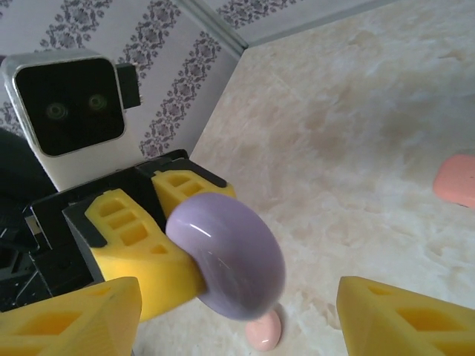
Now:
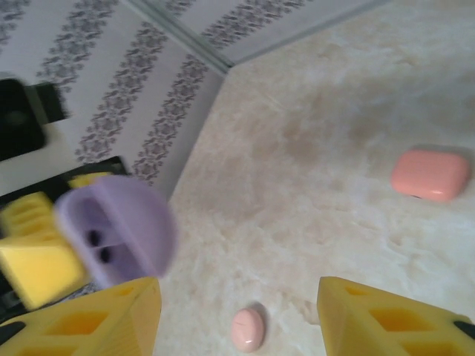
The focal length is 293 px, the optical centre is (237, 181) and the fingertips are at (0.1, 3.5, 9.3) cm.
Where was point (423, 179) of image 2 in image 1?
[472, 188]
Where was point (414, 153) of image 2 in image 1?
[461, 158]
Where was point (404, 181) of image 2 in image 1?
[447, 187]
